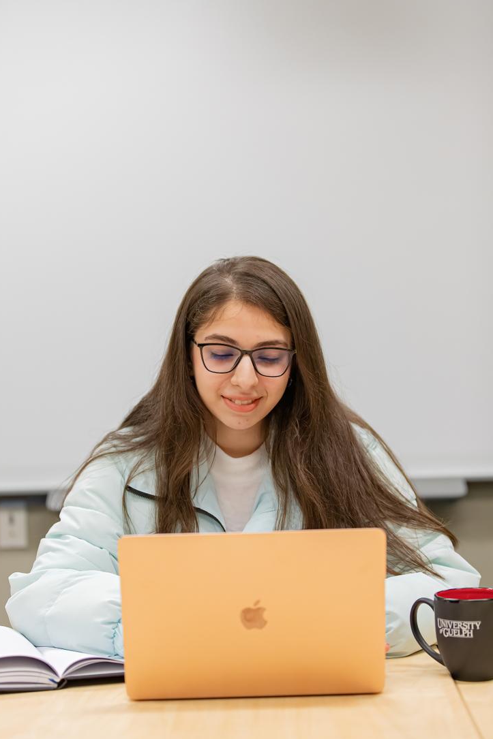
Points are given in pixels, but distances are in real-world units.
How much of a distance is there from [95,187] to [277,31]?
0.70 metres

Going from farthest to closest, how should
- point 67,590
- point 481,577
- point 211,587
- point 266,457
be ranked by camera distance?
1. point 481,577
2. point 266,457
3. point 67,590
4. point 211,587

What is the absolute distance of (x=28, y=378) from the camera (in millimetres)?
2414

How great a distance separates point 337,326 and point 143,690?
158 cm

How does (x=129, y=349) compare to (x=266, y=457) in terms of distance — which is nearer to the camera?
(x=266, y=457)

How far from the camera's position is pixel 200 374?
1609mm

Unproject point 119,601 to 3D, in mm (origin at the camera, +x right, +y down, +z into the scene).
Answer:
(-190, 349, 1240)

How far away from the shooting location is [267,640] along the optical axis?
91cm

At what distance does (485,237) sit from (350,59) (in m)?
0.65

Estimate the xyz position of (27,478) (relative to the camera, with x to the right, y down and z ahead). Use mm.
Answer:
(-635, 316, 2394)

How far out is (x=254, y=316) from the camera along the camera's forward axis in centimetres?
157

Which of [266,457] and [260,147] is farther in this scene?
[260,147]

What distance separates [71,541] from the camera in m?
1.49

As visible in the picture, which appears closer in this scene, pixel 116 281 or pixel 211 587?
pixel 211 587

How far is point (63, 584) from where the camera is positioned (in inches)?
52.6

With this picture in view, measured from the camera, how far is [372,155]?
94.4 inches

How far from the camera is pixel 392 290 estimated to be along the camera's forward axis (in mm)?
2390

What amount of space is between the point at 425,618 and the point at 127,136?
67.0 inches

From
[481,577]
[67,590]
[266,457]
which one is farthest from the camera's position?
[481,577]

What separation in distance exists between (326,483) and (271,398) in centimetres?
21

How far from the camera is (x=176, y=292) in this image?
2.41 meters

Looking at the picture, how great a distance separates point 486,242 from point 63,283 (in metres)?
1.24

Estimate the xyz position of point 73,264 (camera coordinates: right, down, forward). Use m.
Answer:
(-0.51, -0.31, 2.42)
